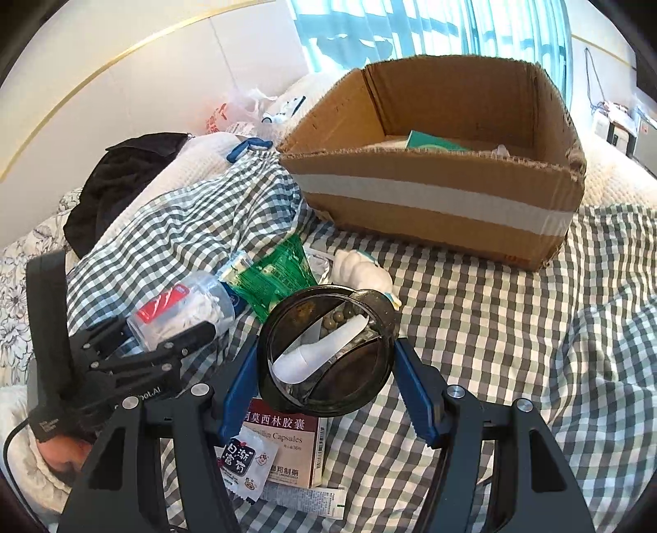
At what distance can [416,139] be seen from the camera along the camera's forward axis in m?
0.225

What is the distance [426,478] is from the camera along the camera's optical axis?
132mm

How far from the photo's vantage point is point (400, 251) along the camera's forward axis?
10.58 inches

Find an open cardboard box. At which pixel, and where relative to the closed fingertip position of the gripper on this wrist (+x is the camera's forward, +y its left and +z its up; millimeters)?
(435, 197), offset (48, -82, 99)

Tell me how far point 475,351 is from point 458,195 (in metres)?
0.126

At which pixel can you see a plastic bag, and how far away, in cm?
(230, 111), 59.9 cm

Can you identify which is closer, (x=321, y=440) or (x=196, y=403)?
(x=196, y=403)

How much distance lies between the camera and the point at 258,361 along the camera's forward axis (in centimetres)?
10.8

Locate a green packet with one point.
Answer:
(275, 279)

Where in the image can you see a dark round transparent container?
(329,353)

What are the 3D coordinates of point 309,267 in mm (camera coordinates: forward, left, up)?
(254, 19, 11)

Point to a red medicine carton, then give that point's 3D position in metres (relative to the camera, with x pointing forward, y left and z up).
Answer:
(288, 443), at (0.162, 0.031, -0.127)

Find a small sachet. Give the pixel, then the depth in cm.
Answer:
(244, 463), 15.5 cm

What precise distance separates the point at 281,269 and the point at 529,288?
24.8 centimetres

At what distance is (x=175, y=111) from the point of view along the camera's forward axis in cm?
58.1

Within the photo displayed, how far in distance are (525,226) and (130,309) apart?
39.1cm

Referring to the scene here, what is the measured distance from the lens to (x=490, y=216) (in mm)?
162

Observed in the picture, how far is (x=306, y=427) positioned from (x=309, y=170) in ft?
0.715

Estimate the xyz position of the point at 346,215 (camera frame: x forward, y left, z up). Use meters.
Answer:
(0.264, -0.019, 0.067)

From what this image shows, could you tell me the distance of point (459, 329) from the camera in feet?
0.639

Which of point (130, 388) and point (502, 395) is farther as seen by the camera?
point (502, 395)

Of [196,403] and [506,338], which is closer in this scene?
[196,403]

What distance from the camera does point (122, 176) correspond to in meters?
0.371
